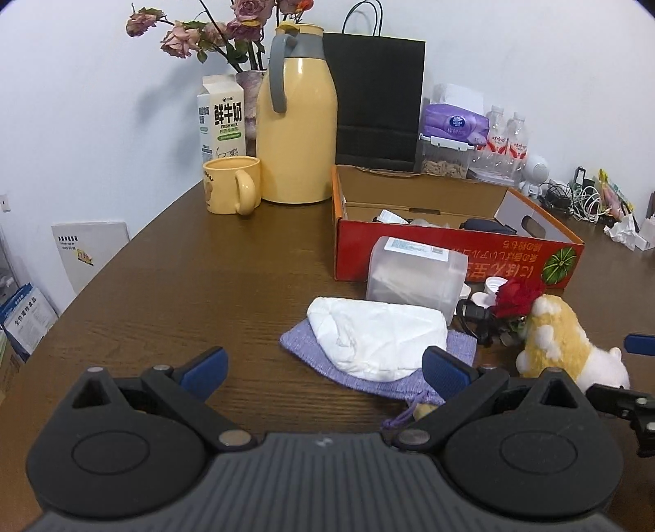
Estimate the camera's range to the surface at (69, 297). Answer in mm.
1006 mm.
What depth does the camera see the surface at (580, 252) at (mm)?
It's 293 mm away.
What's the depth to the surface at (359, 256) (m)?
That's 0.303 m.
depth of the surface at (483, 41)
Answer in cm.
It's roughly 50.4 cm from the lens.
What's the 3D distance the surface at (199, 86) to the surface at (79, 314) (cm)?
Around 62.5 cm, point to point.
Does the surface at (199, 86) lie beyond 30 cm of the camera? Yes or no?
Yes
